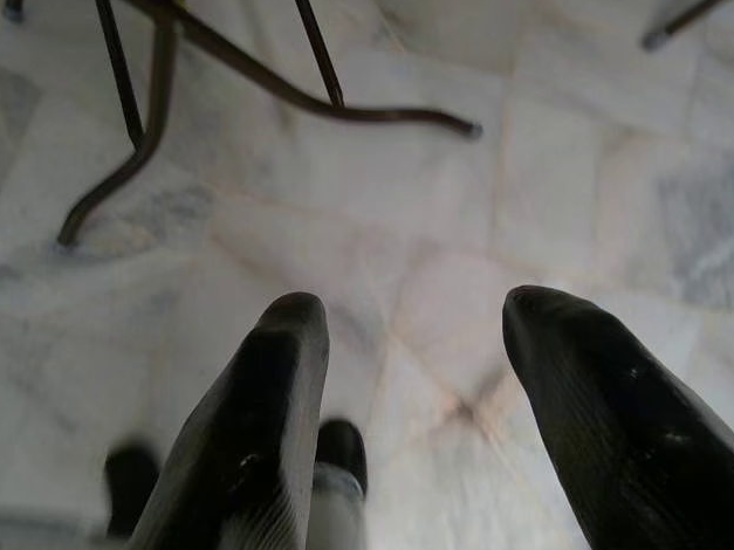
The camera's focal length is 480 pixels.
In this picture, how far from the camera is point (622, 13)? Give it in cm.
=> 83.5 cm
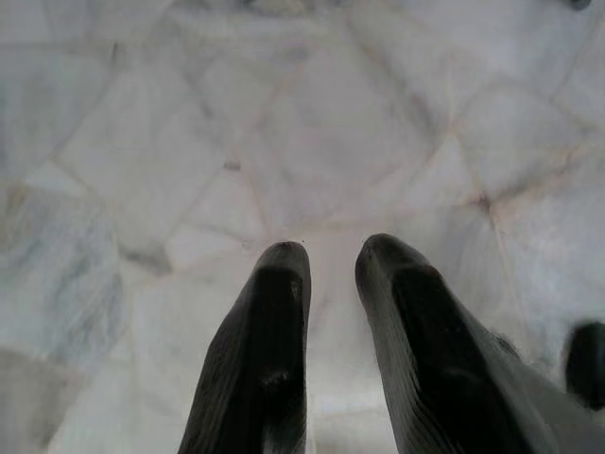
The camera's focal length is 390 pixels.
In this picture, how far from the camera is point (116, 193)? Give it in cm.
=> 82.3 cm
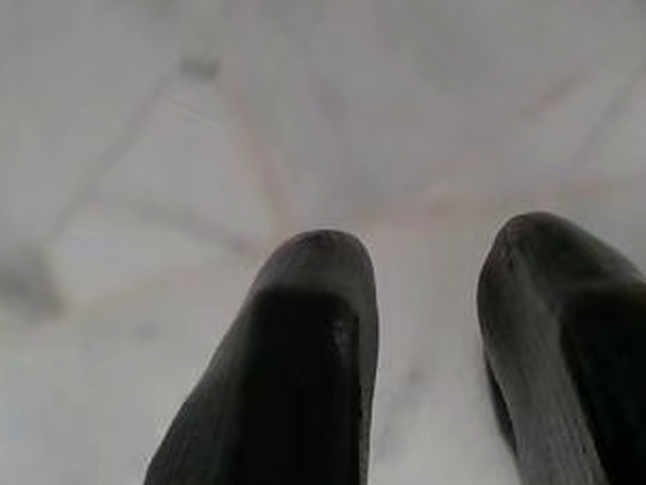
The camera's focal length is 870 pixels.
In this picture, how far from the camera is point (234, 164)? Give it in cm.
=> 72.9 cm
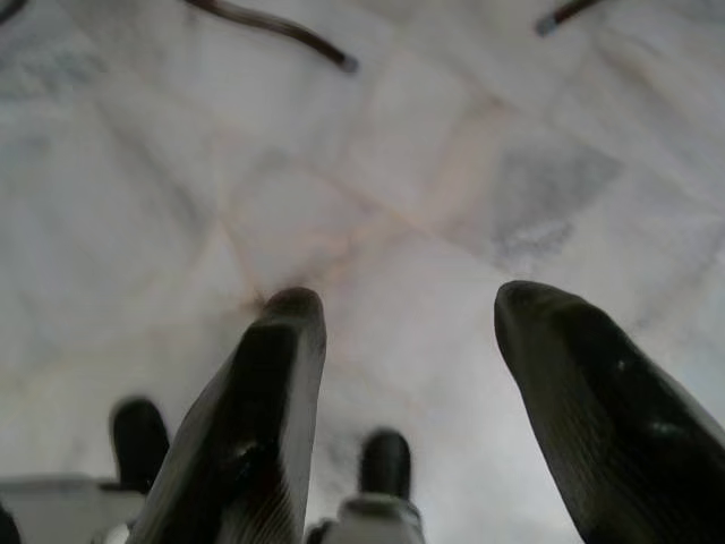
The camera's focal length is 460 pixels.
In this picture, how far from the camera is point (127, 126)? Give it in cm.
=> 79.2 cm
